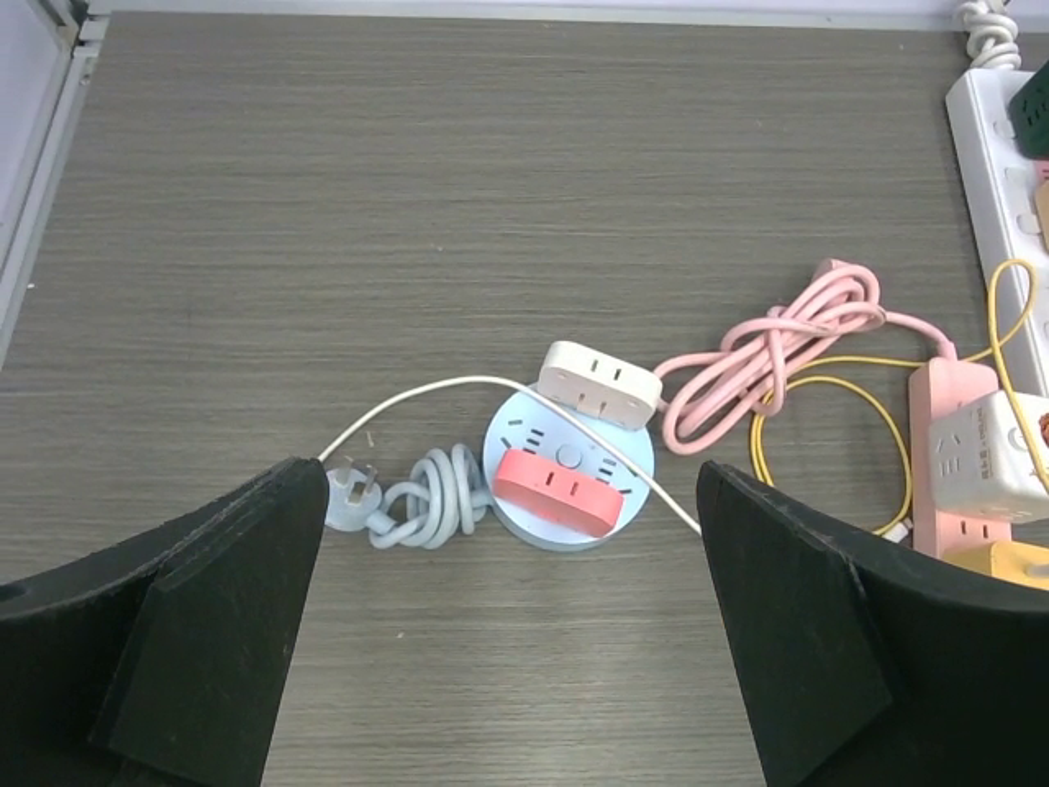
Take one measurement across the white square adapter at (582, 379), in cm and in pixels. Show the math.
Physical span ≈ 6.3 cm
Endpoints: (543, 364), (656, 407)
Span in the image = √((656 − 543)² + (407 − 364)²) = 121 px
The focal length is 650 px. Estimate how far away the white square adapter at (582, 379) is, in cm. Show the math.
Distance = focal length × physical span ÷ span in the image = 650 × 6.3 ÷ 121 = 33.8 cm
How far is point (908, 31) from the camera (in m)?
0.544
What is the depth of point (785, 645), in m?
0.101
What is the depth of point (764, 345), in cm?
38.7
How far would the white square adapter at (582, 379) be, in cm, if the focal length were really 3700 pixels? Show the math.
Distance = focal length × physical span ÷ span in the image = 3700 × 6.3 ÷ 121 = 192.6 cm
